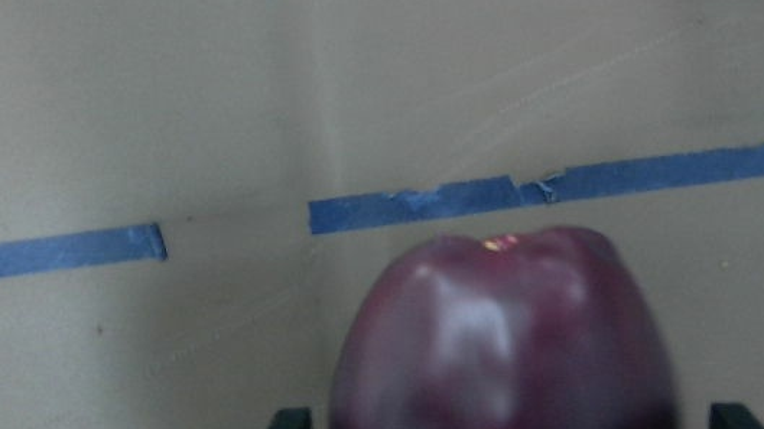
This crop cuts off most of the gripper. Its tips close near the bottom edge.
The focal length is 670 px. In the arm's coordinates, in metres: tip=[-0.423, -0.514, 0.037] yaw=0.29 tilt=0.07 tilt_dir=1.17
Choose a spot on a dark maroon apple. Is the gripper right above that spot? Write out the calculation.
Dark maroon apple: pixel (503, 396)
Spot straight below the gripper: (501, 403)
Offset right in the image ≈ 0.000 m
Offset up in the image ≈ 0.001 m
Image right, in the arm's axes = (cos(yaw), sin(yaw)) = (cos(0.29), sin(0.29)) = (0.958, 0.286)
Image up, in the arm's axes = (-sin(yaw), cos(yaw)) = (-0.286, 0.958)
Move = offset right × image right + offset up × image up = 0.000 × (0.958, 0.286) + 0.001 × (-0.286, 0.958) = (0.000, 0.001) m
Goal = tip + move = (-0.423, -0.514) + (0.000, 0.001) = (-0.423, -0.513) m
Distance to move = √(0.000² + 0.001²) = 0.001 m
Lined up (within 0.02 m)? 0.001 < 0.02, so yes
